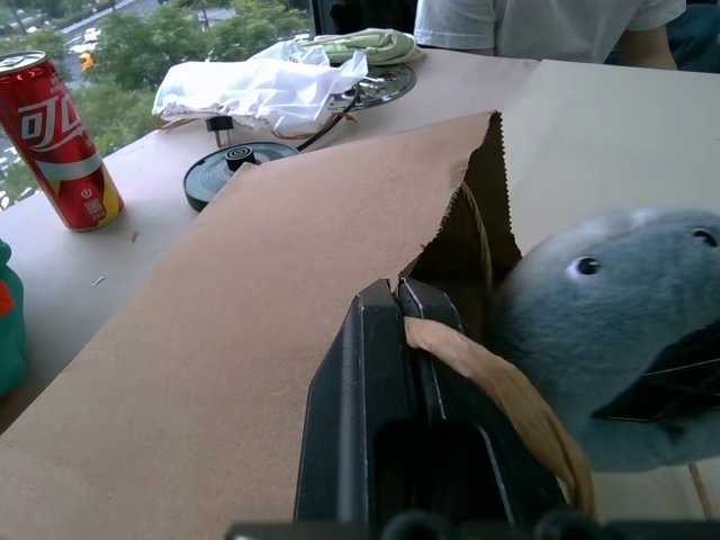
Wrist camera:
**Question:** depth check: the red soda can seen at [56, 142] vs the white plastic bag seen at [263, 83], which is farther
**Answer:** The farther one is the white plastic bag.

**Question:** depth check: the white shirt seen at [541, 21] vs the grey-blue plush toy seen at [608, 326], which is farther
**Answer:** The farther one is the white shirt.

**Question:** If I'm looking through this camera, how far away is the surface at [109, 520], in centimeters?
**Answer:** The depth is 11.2 cm.

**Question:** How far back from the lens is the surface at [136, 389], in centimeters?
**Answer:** 14.4 cm or so.

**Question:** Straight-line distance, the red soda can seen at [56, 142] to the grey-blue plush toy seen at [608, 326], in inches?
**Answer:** It's about 16.4 in.

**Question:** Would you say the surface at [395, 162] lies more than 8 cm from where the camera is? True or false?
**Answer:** true

